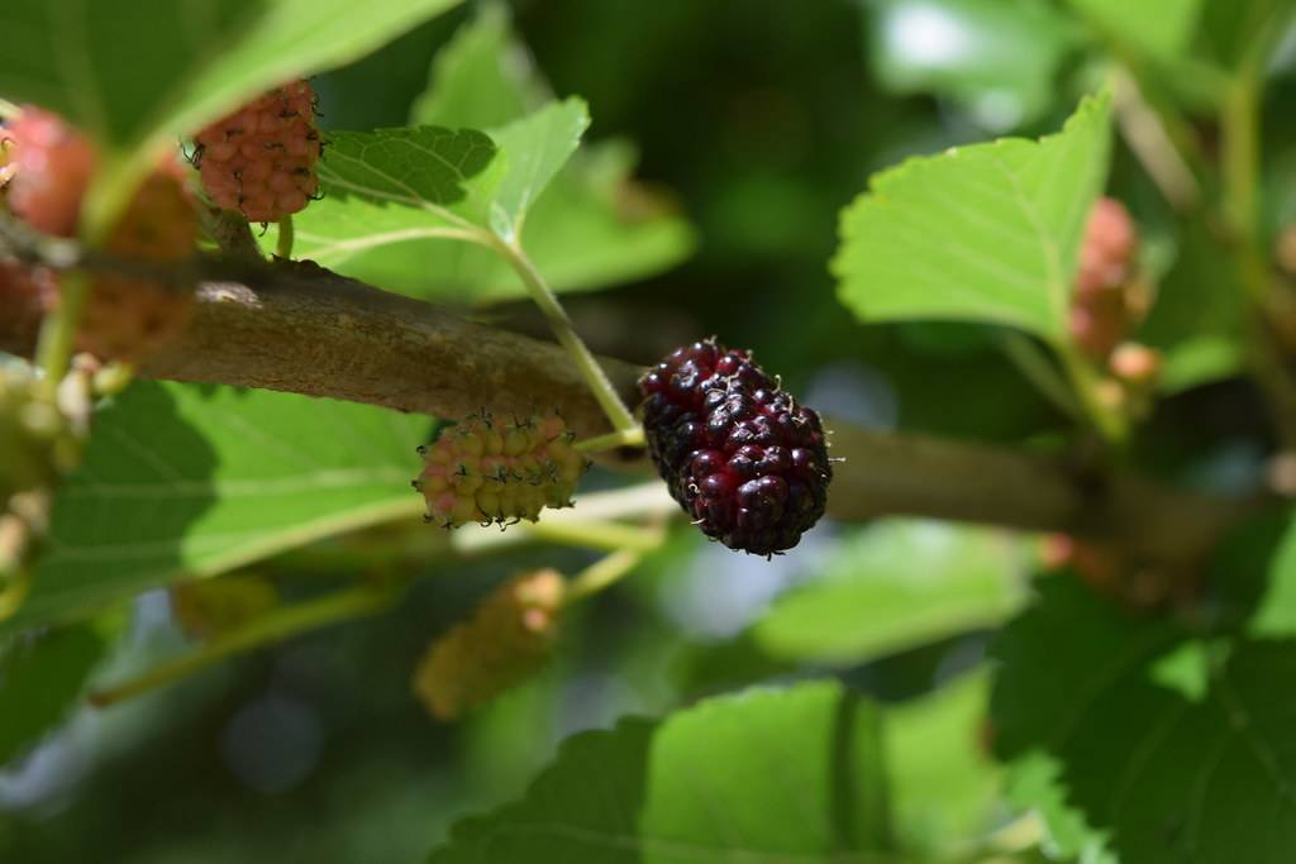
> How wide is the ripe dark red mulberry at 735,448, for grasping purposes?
1.3 centimeters
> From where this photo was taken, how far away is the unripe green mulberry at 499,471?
17.1 centimeters
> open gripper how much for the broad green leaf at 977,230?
3.0 centimeters
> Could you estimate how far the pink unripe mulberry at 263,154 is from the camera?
16.9 centimeters
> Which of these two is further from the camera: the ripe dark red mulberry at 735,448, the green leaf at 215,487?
The green leaf
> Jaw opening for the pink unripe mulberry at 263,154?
1.0 centimeters
